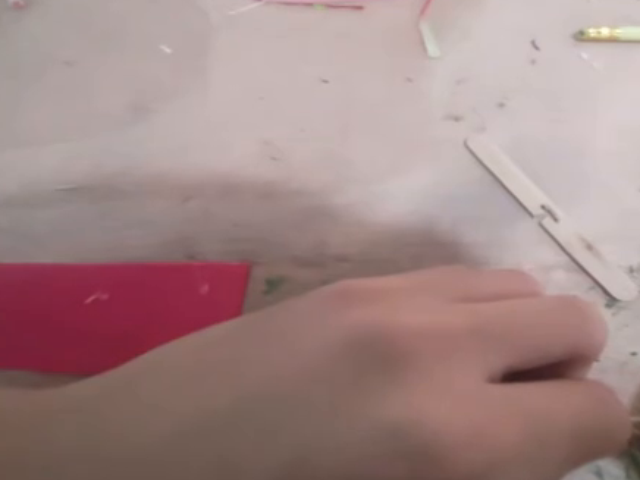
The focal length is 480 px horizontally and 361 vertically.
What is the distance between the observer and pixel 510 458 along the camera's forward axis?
0.082 metres

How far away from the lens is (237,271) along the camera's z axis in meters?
0.171

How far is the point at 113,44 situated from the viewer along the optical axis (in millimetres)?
200

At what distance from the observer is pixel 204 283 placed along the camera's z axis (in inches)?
6.77

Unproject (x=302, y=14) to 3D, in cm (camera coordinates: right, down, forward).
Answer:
(-0.9, -12.7, 19.1)

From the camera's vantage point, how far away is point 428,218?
0.540 feet

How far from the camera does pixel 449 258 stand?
162mm

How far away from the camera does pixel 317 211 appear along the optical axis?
0.173 m

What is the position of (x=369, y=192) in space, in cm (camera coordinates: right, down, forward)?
(1.8, -2.2, 17.0)

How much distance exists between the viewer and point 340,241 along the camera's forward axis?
169 mm

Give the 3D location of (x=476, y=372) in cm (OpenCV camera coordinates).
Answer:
(3.1, 3.4, 9.6)

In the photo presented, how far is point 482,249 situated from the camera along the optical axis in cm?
16.0
